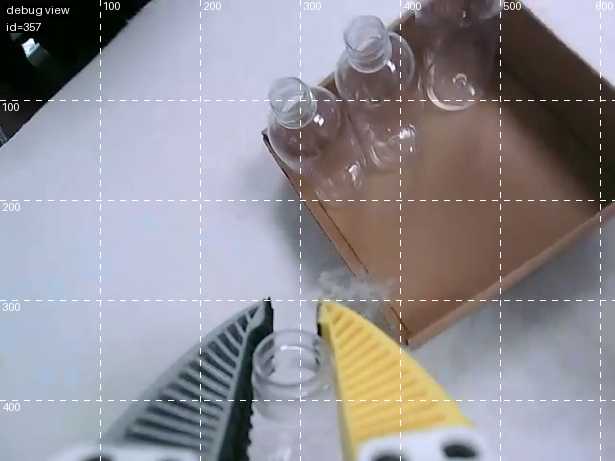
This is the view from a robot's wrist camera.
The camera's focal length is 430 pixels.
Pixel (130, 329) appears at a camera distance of 32.2 cm.
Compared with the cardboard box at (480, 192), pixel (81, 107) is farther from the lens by 10.8 cm.
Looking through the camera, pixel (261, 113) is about 33.4 cm away.
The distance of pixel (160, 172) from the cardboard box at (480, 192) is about 23.9 cm.
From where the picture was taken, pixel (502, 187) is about 27.4 cm away.
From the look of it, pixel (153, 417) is 8.5 cm from the camera.
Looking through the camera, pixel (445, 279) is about 27.0 cm away.
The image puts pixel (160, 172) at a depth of 34.7 cm.
